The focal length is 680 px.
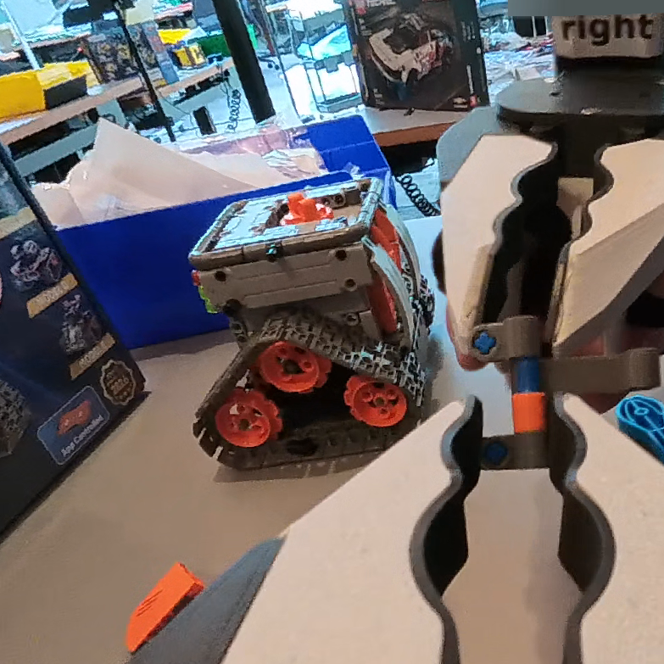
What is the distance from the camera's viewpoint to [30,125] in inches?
101.16

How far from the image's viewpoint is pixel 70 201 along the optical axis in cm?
58.0

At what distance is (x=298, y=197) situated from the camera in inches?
16.46

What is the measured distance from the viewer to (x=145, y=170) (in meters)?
0.565

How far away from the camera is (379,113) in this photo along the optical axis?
2.032m

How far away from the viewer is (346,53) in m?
5.123

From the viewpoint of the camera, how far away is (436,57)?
5.874 ft
